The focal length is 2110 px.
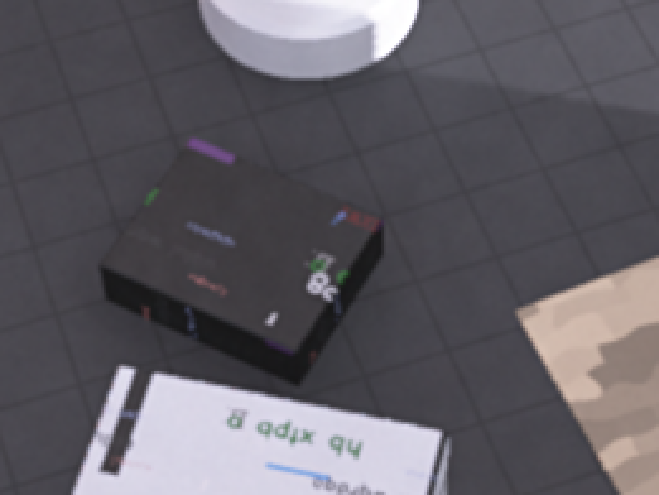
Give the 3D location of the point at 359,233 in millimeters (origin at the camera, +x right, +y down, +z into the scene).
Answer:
(13, -6, 873)

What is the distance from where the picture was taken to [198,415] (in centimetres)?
76.3

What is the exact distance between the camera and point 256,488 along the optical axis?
74.5 centimetres

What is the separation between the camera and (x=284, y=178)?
890mm

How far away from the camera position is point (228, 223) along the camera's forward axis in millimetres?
877

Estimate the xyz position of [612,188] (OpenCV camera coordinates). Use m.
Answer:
(0.124, -0.026, 0.919)

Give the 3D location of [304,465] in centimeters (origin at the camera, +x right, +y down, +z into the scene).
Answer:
(-0.9, 7.7, 75.0)

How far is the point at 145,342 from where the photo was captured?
2.876 feet

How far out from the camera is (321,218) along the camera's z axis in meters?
0.878

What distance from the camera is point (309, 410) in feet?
2.503

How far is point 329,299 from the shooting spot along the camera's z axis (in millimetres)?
854

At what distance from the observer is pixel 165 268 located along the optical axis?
0.864m
